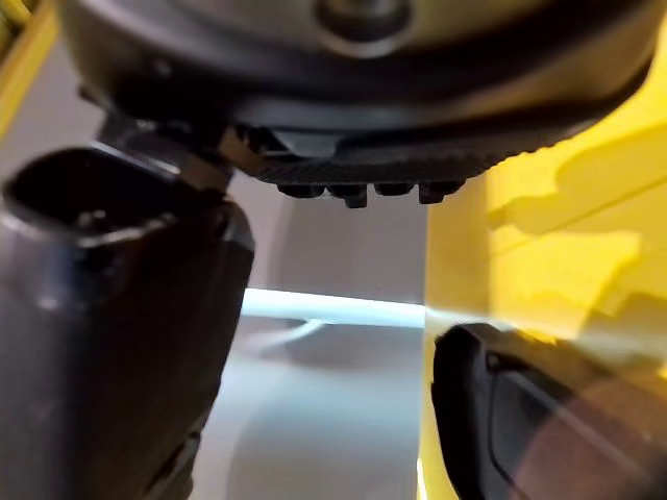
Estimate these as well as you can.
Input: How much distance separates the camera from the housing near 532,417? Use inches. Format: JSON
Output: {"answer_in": 6.6}
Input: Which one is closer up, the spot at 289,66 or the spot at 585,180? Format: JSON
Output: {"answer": "spot at 289,66"}
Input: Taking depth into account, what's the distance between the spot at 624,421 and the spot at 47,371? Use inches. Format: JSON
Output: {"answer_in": 6.6}
